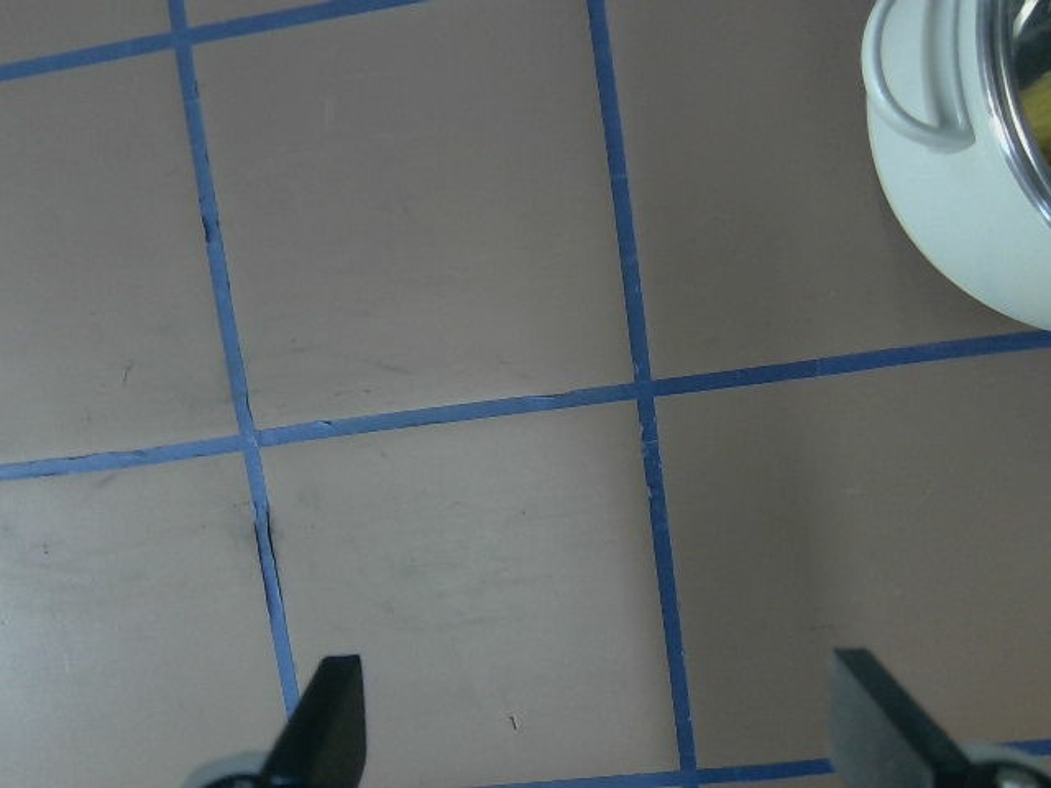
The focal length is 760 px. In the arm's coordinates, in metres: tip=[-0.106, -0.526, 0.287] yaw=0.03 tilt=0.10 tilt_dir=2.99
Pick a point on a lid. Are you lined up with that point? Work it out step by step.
Lid: pixel (1012, 74)
Going straight down, the gripper lands at: (598, 452)
Offset right in the image ≈ 0.151 m
Offset up in the image ≈ 0.164 m
Image right, in the arm's axes = (cos(yaw), sin(yaw)) = (cos(0.03), sin(0.03)) = (1.000, 0.030)
Image up, in the arm's axes = (-sin(yaw), cos(yaw)) = (-0.030, 1.000)
Move = offset right × image right + offset up × image up = 0.151 × (1.000, 0.030) + 0.164 × (-0.030, 1.000) = (0.146, 0.169) m
Target = tip + move = (-0.106, -0.526) + (0.146, 0.169) = (0.040, -0.357) m
Length of the move = √(0.146² + 0.169²) = 0.223 m
Lined up (within 0.02 m)? 0.223 ≥ 0.02, so no
